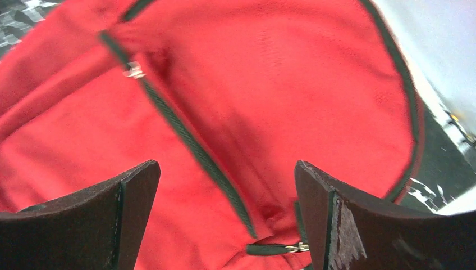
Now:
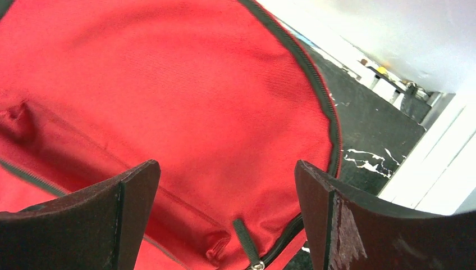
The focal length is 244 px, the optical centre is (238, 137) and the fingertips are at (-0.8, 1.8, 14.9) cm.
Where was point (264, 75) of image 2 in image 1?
[370, 85]
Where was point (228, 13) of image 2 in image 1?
[360, 29]
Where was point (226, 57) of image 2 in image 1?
[345, 63]
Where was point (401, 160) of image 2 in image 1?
[448, 200]
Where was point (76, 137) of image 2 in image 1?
[194, 87]
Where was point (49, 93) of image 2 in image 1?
[191, 45]
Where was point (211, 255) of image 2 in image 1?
[271, 222]
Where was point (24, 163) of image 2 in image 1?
[164, 93]
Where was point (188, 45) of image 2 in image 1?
[316, 42]
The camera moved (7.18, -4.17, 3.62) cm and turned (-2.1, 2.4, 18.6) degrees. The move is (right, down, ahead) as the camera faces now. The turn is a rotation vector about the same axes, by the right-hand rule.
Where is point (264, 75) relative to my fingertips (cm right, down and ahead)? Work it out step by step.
Same point in image 1: (370, 85)
Lens distortion: small
With the camera's turn undone = (370, 85) rotated by (2.1, -2.4, -18.6) degrees = (334, 39)
Shift in x = 334 - 264 = 70 px
Pixels from centre = 334 - 238 = 96 px
Depth = (focal length * move right - pixels from centre * move ahead) / shift = (244 * 7.18 - 96 * 3.62) / 70 = (1751.92 - 347.52) / 70 = 1404.4 / 70 = 20.1 cm
Right of the camera = (x - centre x) * depth / focal length = (264 - 238) * 20.1 / 244 = 2.1 cm
Down from the camera = (y - centre y) * depth / focal length = (75 - 137) * 20.1 / 244 = -5.1 cm
Offset = (right, down, depth) - fingertips = (2.1, -5.1, 20.1) - (-0.8, 1.8, 14.9) = (2.9, -6.9, 5.2) cm
Between the fingers? no
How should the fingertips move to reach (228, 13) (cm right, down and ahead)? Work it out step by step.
Same point in image 1: (360, 29)
Lens distortion: small
With the camera's turn undone = (360, 29) rotated by (2.1, -2.4, -18.6) degrees = (308, -12)
Shift in x = 308 - 228 = 80 px
Pixels from centre = 308 - 238 = 70 px
Depth = (focal length * move right - pixels from centre * move ahead) / shift = (244 * 7.18 - 70 * 3.62) / 80 = (1751.92 - 253.4) / 80 = 1498.52 / 80 = 18.7 cm
Right of the camera = (x - centre x) * depth / focal length = (228 - 238) * 18.7 / 244 = -0.8 cm
Down from the camera = (y - centre y) * depth / focal length = (13 - 137) * 18.7 / 244 = -9.5 cm
Offset = (right, down, depth) - fingertips = (-0.8, -9.5, 18.7) - (-0.8, 1.8, 14.9) = (0.0, -11.3, 3.8) cm
Between the fingers? no
